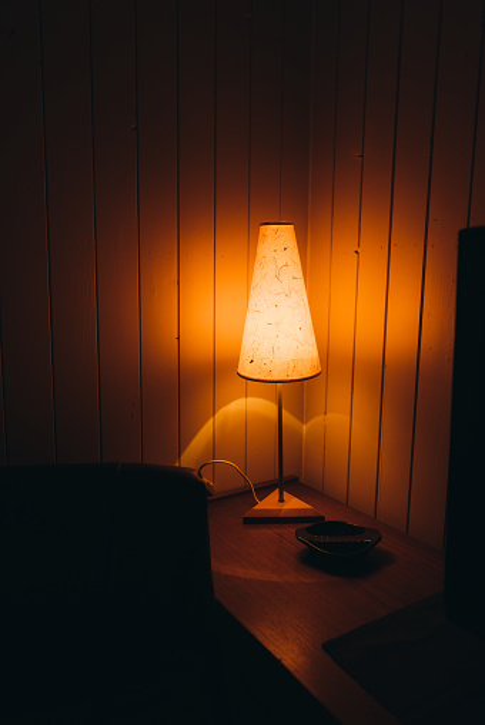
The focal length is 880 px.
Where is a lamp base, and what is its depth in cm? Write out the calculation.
Pixel: (281, 510)
Opposite edges: (244, 514), (323, 514)
Apparent size = 323 − 244 = 79 px
Physical size ≈ 13.2 cm
Depth = focal length × physical size ÷ apparent size = 880 × 13.2 ÷ 79 = 147.0 cm
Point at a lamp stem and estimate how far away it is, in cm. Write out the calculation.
Pixel: (280, 443)
Opposite edges: (280, 383), (280, 502)
Apparent size = 502 − 383 = 119 px
Physical size ≈ 20.3 cm
Depth = focal length × physical size ÷ apparent size = 880 × 20.3 ÷ 119 = 150.1 cm
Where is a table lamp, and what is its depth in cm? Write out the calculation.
Pixel: (280, 345)
Opposite edges: (277, 222), (283, 519)
Apparent size = √((283 − 277)² + (519 − 222)²) = 297 px
Physical size ≈ 47.1 cm
Depth = focal length × physical size ÷ apparent size = 880 × 47.1 ÷ 297 = 139.6 cm
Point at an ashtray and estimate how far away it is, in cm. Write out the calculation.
Pixel: (338, 539)
Opposite edges: (295, 534), (380, 540)
Apparent size = √((380 − 295)² + (540 − 534)²) = 85 px
Physical size ≈ 13.0 cm
Depth = focal length × physical size ÷ apparent size = 880 × 13.0 ÷ 85 = 134.6 cm
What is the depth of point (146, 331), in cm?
149.2
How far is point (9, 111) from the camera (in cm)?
133.3
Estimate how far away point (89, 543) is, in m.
1.235
